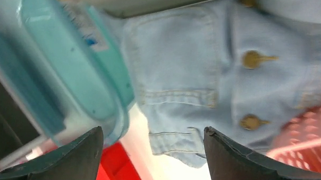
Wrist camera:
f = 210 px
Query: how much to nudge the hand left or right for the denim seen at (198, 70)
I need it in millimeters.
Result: Best guess: 52 mm to the right.
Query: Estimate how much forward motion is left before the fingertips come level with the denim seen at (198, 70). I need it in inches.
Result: I'd say 4.2 in.
